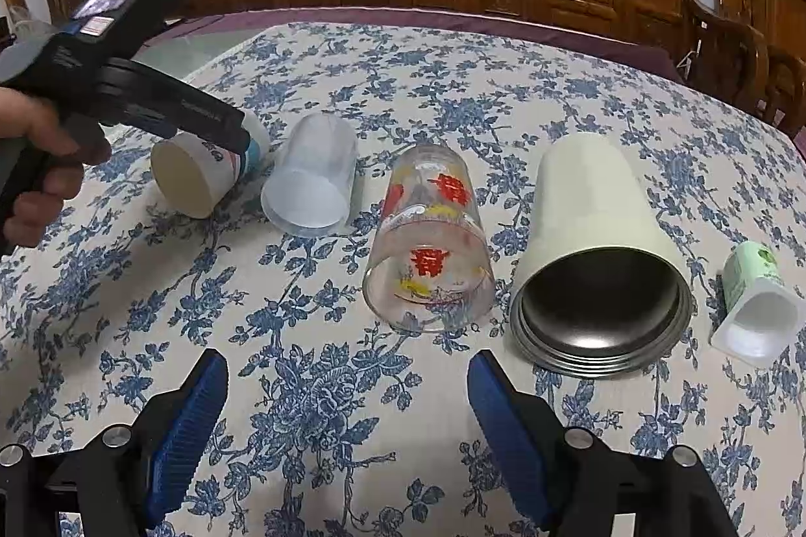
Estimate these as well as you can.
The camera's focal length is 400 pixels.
The frosted plastic cup at pixel 308,190 less wide than 100 mm?
A) Yes
B) No
Answer:
A
How much distance lies between the paper cup at pixel 193,170 and the frosted plastic cup at pixel 308,190, point to point?
A) 42 mm
B) 417 mm
C) 90 mm
D) 194 mm
Answer:
C
